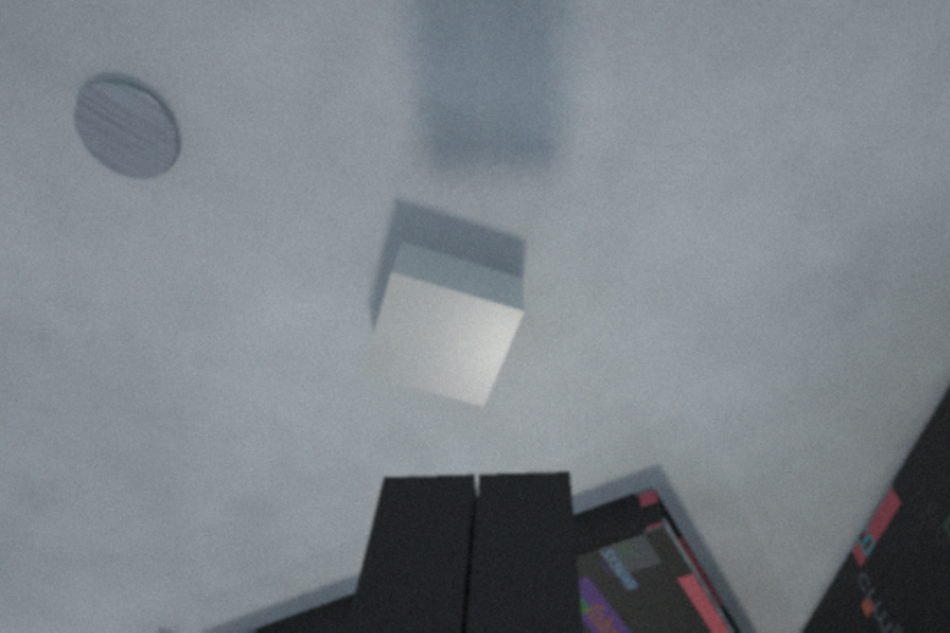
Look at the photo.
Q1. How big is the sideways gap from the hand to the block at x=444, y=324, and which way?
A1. 11 mm left

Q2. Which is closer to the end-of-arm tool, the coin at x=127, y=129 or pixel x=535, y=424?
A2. Pixel x=535, y=424

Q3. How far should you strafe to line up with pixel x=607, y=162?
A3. 25 mm right

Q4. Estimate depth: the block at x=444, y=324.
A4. 140 mm

